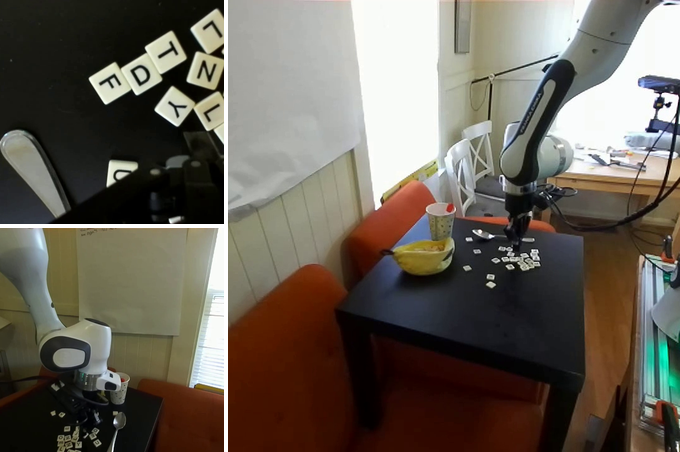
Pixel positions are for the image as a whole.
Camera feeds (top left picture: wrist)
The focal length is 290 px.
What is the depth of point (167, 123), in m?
0.18
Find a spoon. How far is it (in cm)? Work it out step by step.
Position in the image: (34, 172)
Edge pixels: (25, 182), (50, 161)
Apparent size = √((50 − 25)² + (182 − 161)²) = 33 px
Actual size ≈ 2.1 cm
Distance from the camera = focal length × actual size / apparent size = 290 × 2.1 / 33 = 18.5 cm
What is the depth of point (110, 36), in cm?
16.7
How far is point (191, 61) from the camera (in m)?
0.17
